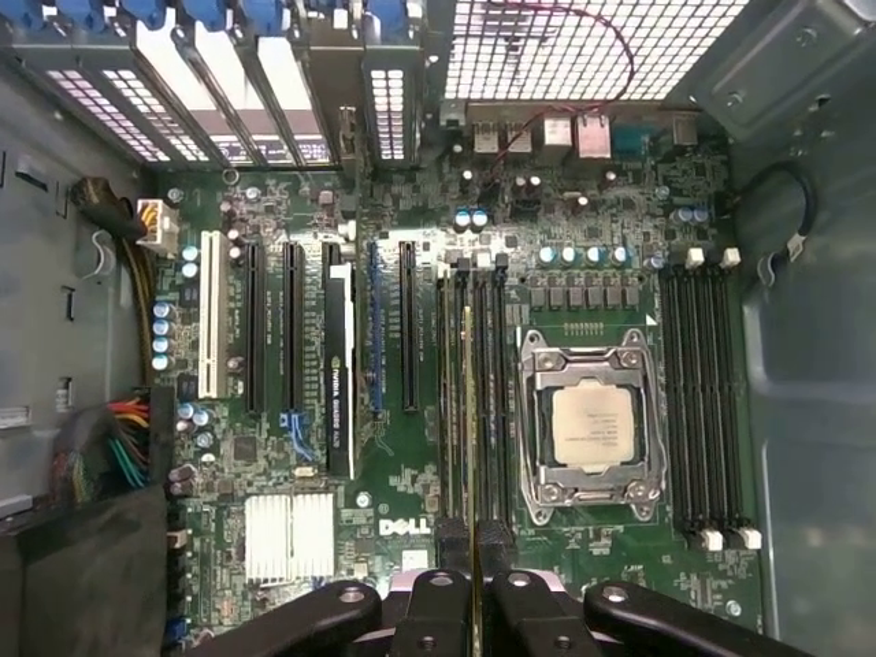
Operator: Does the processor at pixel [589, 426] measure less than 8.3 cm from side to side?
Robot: Yes
